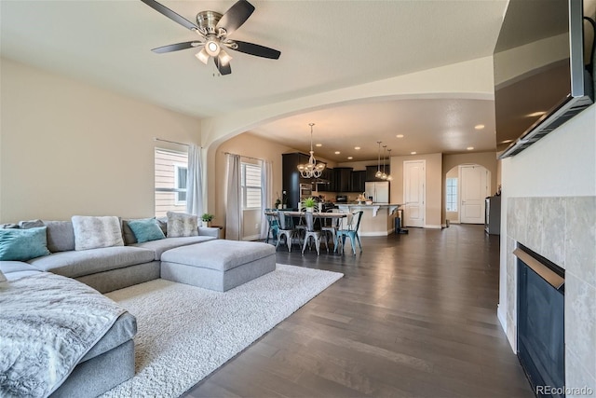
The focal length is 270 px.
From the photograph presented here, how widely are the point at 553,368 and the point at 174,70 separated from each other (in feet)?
14.4

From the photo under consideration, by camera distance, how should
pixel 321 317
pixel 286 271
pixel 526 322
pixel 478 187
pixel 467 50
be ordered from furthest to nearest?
pixel 478 187
pixel 286 271
pixel 467 50
pixel 321 317
pixel 526 322

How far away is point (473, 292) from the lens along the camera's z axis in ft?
10.4

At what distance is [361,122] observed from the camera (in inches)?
229

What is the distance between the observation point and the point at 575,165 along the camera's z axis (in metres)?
1.12

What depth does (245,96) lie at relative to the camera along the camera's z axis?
4.36 meters

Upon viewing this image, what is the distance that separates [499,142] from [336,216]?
356 centimetres

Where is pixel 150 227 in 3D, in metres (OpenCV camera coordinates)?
(-2.35, 0.46, 4.24)

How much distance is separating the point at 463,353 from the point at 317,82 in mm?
3484

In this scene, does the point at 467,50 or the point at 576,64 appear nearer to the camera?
the point at 576,64

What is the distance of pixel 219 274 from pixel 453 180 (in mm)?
12272

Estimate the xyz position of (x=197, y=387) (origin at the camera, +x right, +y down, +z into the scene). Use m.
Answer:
(-0.60, 1.13, 1.59)

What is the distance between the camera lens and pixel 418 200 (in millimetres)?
10227

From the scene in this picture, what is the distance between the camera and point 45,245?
3.08 meters

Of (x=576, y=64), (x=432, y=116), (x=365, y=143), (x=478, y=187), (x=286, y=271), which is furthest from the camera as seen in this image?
(x=478, y=187)

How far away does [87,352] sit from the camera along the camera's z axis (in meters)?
1.43

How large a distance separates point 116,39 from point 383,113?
14.1 ft

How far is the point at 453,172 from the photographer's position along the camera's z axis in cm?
1220

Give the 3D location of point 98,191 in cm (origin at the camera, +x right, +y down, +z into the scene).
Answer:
(-304, -11, 405)

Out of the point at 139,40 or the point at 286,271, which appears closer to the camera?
the point at 139,40

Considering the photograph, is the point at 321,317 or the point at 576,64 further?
the point at 321,317

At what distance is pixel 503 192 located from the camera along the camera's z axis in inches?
101

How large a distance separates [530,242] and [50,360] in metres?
2.75
